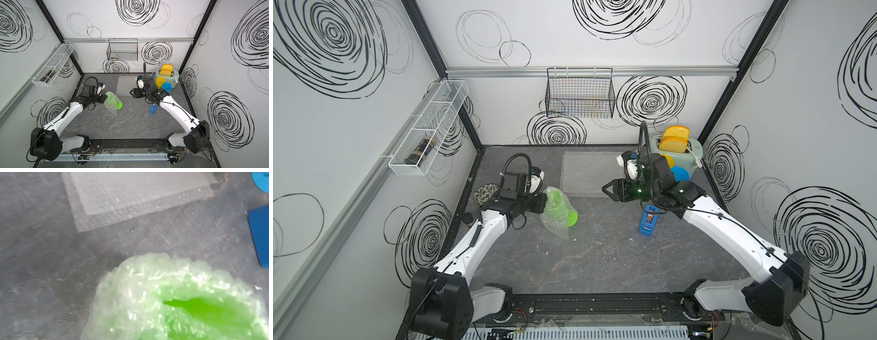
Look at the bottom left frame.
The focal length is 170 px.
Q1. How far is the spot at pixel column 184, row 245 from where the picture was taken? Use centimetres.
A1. The depth of the spot at pixel column 184, row 245 is 32.6 cm.

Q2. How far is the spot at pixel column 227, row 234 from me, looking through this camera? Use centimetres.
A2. The spot at pixel column 227, row 234 is at a depth of 37.5 cm.

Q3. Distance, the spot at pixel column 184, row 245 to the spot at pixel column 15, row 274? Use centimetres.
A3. Measured point to point, the spot at pixel column 184, row 245 and the spot at pixel column 15, row 274 are 27.6 cm apart.

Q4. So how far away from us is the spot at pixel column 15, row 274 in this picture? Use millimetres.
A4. The spot at pixel column 15, row 274 appears at a camera distance of 208 mm.

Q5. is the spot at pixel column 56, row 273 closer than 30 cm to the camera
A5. yes

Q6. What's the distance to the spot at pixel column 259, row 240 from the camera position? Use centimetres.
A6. The camera is separated from the spot at pixel column 259, row 240 by 38.9 cm.

